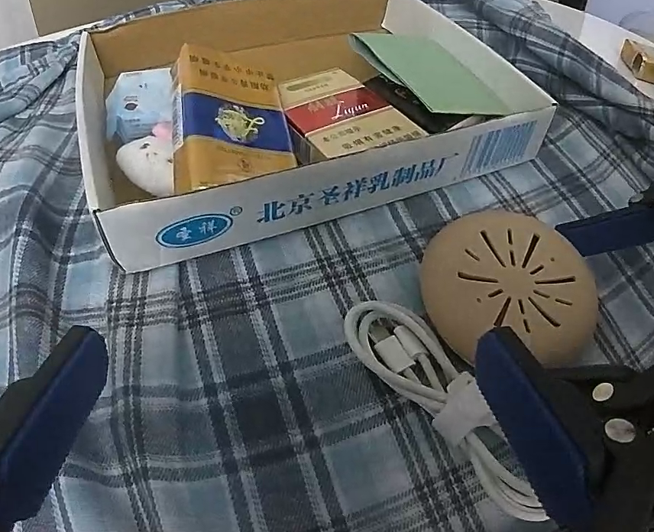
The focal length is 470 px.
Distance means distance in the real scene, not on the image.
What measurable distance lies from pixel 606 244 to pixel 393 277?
0.103 m

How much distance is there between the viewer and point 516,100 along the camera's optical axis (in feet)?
0.830

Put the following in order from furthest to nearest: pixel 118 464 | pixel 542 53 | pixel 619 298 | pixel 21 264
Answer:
pixel 542 53
pixel 619 298
pixel 21 264
pixel 118 464

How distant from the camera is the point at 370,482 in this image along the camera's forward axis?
0.150 meters

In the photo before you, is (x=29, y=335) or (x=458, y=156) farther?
(x=458, y=156)

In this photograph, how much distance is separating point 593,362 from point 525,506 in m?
0.075

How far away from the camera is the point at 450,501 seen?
5.76 inches

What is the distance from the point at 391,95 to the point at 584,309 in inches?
6.19

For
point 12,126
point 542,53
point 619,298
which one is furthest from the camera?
point 542,53

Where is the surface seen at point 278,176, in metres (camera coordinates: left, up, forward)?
(0.019, 0.034, 0.178)

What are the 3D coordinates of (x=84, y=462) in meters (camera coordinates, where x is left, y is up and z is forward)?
(0.080, -0.071, 0.136)

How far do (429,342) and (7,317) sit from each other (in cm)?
17.3

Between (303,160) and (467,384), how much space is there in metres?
0.135

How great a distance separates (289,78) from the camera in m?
0.292

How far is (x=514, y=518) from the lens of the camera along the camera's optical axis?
0.463 feet

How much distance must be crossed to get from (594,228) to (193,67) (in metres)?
0.201

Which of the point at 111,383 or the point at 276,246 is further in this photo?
the point at 276,246

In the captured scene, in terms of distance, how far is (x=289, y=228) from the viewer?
20.9cm

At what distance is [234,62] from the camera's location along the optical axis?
8.43 inches

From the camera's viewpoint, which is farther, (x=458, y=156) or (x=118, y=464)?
(x=458, y=156)

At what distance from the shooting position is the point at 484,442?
15.3cm

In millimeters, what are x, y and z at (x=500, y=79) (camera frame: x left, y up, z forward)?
(-109, 112, 261)

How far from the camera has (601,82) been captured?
269mm
